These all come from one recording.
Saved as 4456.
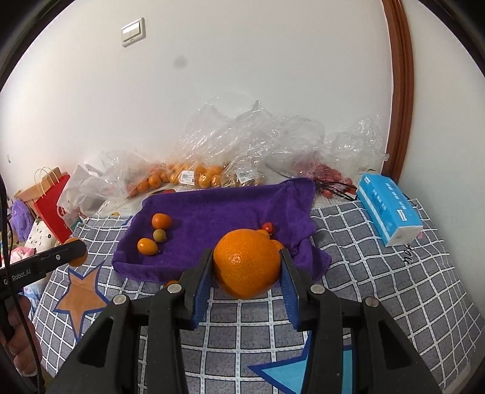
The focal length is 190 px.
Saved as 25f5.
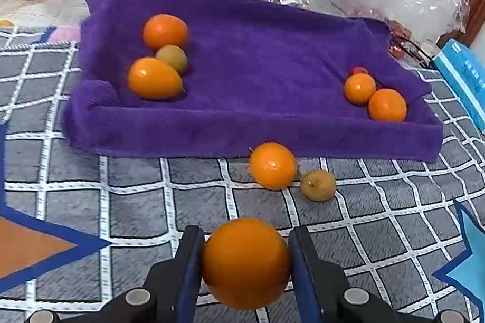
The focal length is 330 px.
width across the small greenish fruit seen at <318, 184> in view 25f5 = 1.0 inches.
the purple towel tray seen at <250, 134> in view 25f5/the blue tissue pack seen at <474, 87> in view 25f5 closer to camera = The purple towel tray.
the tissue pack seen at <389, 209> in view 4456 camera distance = 10.2 inches.
